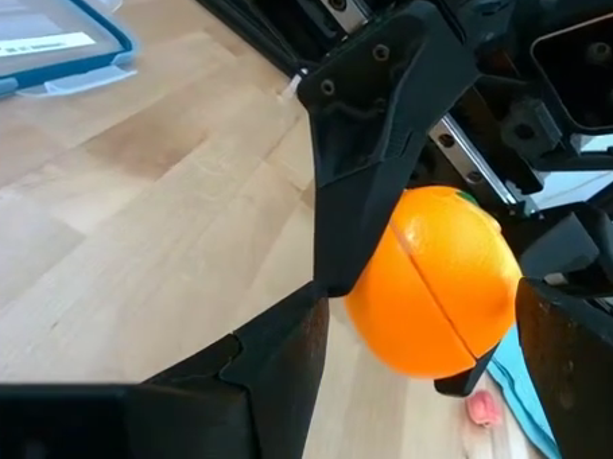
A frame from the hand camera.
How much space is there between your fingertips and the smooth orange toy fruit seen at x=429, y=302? 7 mm
